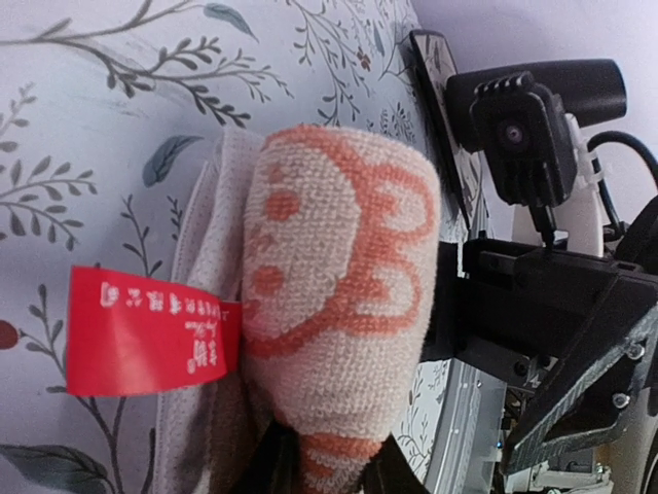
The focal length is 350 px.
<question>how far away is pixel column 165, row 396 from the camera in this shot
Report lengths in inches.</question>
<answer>approximately 2.9 in</answer>
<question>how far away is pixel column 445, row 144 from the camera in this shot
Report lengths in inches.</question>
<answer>approximately 13.2 in</answer>
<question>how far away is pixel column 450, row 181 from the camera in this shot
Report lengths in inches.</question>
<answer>approximately 13.8 in</answer>
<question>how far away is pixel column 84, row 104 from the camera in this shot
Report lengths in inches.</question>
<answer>approximately 2.6 in</answer>
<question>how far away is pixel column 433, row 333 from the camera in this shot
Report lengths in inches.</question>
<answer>approximately 6.7 in</answer>
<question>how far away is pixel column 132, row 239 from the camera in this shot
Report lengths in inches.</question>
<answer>approximately 3.0 in</answer>
